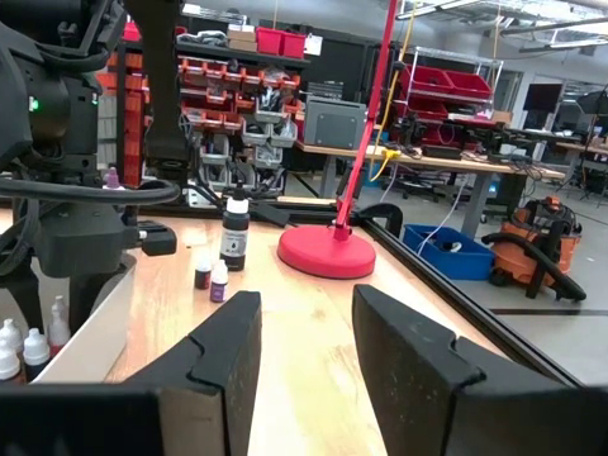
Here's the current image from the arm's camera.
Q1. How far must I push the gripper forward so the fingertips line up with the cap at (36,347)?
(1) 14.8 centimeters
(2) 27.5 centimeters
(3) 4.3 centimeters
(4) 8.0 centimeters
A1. 1

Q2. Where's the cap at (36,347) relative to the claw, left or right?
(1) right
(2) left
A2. 2

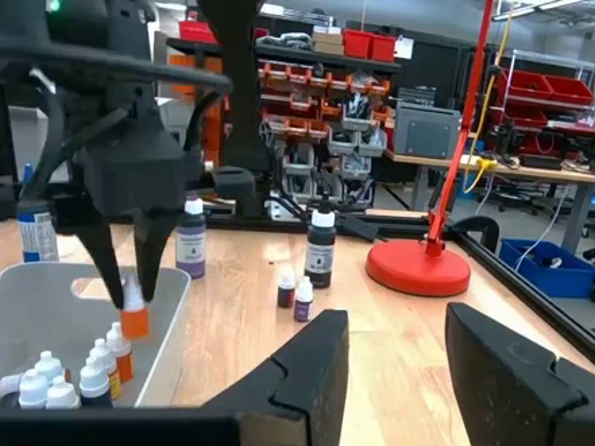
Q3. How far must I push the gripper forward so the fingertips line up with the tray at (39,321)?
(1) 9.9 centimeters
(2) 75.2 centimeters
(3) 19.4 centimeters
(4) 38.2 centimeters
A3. 3

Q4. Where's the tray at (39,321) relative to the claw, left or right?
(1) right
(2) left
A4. 2

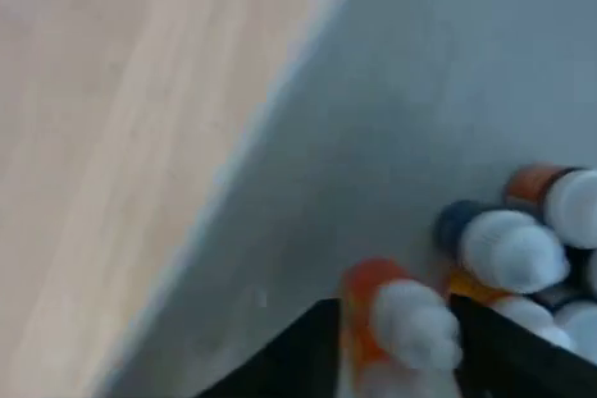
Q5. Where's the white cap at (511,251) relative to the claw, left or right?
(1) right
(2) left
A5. 1

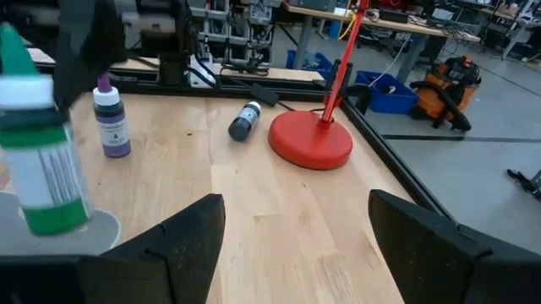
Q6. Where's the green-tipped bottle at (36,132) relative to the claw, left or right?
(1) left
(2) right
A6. 1

